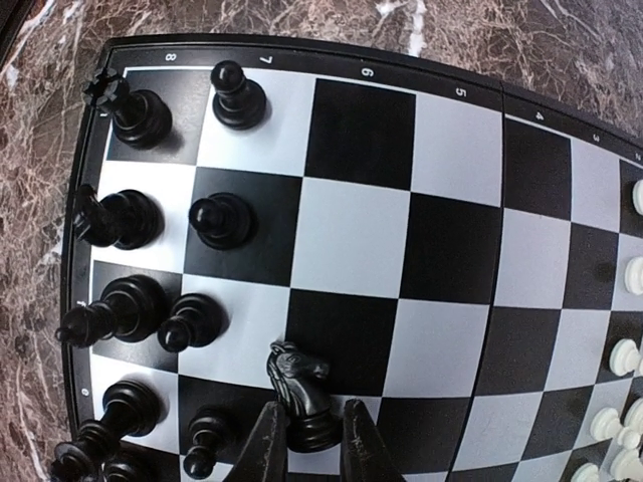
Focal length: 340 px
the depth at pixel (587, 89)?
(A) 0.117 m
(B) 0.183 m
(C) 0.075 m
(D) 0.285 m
(A) 0.117 m
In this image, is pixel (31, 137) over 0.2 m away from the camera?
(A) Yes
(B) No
(B) No
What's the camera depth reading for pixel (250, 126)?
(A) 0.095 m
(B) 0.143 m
(A) 0.095 m
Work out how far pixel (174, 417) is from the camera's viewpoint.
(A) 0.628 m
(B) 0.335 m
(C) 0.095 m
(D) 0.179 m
(C) 0.095 m
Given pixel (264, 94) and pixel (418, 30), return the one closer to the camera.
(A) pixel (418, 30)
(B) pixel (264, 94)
(B) pixel (264, 94)
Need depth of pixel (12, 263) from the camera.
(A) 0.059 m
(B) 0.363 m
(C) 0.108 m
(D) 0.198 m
(C) 0.108 m
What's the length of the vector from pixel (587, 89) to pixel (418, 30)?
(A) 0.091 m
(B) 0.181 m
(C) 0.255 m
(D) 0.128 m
(A) 0.091 m
